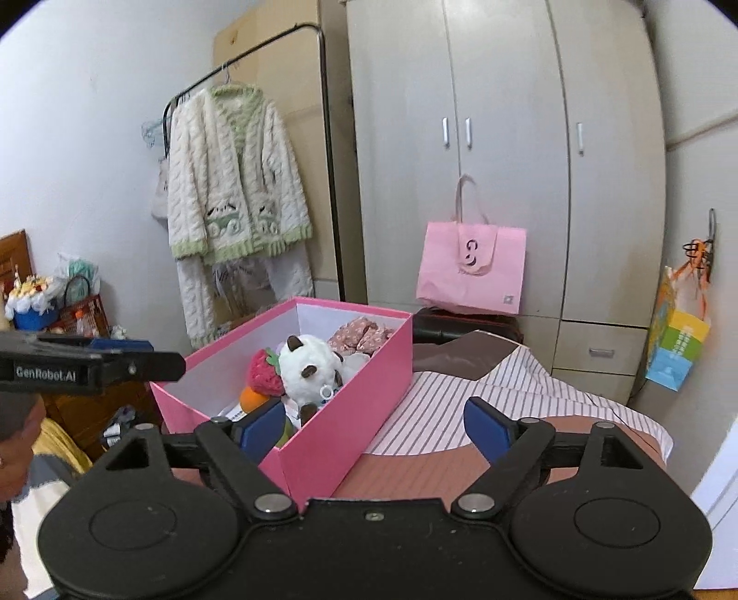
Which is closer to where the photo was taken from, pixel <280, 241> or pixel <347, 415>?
Pixel <347, 415>

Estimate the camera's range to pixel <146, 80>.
105.1 centimeters

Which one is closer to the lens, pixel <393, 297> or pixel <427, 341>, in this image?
Pixel <427, 341>

